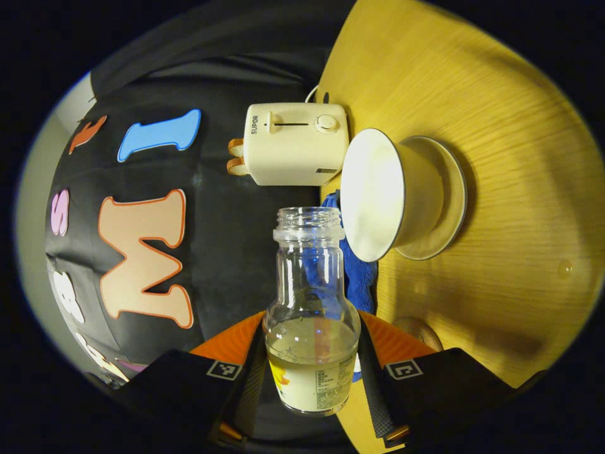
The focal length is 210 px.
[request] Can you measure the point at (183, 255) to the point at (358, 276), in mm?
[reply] 412mm
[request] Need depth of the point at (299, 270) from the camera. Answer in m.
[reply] 0.096m
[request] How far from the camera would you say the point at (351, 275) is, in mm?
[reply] 265mm
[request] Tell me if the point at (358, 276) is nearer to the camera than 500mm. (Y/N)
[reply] Y
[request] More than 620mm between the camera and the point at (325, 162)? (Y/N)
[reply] N
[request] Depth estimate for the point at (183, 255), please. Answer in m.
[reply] 0.434m
